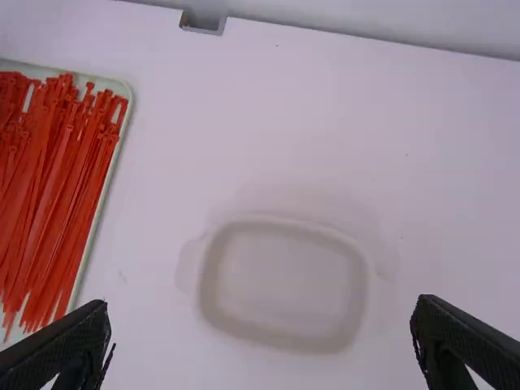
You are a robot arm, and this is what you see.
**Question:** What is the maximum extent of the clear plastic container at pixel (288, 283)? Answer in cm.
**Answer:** ~23.6 cm

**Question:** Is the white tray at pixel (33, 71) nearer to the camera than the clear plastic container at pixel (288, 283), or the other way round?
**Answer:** the clear plastic container

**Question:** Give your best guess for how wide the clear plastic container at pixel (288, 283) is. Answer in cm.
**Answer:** ~14.5 cm

